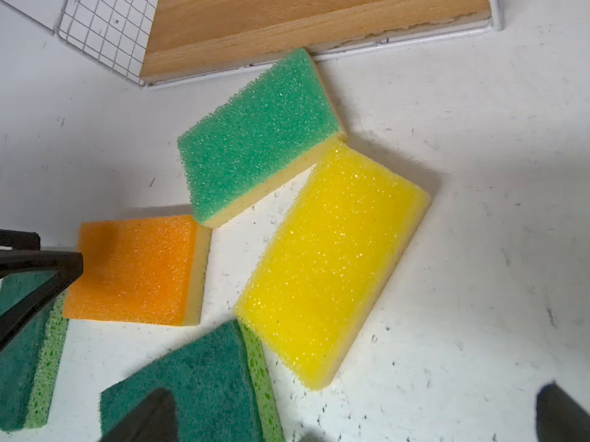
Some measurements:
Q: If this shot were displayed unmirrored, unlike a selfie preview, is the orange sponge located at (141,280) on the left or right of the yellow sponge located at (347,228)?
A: left
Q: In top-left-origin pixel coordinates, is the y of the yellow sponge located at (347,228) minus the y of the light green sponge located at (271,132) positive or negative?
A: positive
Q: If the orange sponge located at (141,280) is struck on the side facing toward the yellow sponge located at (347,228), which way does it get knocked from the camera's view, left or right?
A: left
